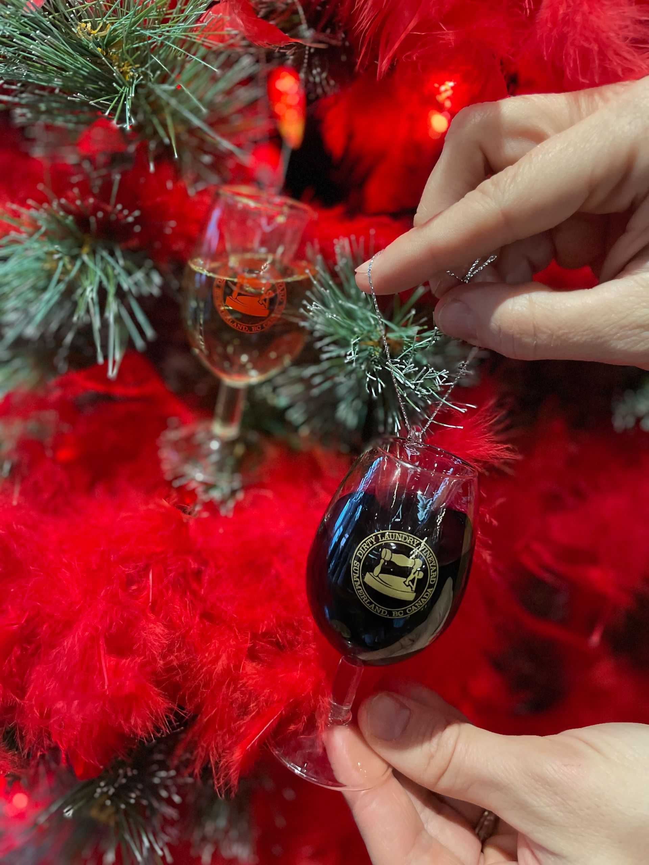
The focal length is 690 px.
Range to the wine glass ornament at pixel <382, 576>?
a: 3.7 cm
b: 16.4 cm
c: 10.0 cm
d: 6.1 cm
b
In this picture, how far from the camera is the glass foot at pixel <330, 756>?
a: 39.4 cm
b: 19.7 cm
b
What's the camera depth reading for the white wine in glass at pixel <239, 318>?
a: 38.9 cm
b: 72.8 cm
c: 20.8 cm
d: 136.3 cm
c
What depth would a depth sensor at the camera report for the point at <234, 709>?
a: 12.6 cm
b: 28.6 cm
c: 19.0 cm
c
Could you estimate how much farther the point at <16, 432> is from the camera than the point at <156, 536>?
a: 9.2 cm
b: 5.4 cm
c: 26.4 cm
d: 15.6 cm
b
Of the silver hanging string at pixel <388, 354> and the point at <73, 251>, which sits deeper in the scene?
a: the point at <73, 251>
b: the silver hanging string at pixel <388, 354>
a
How much is the distance from the glass foot at pixel <330, 756> to the white wine in glass at pixel <239, 318>?
a: 7.9 cm
b: 13.0 cm
b
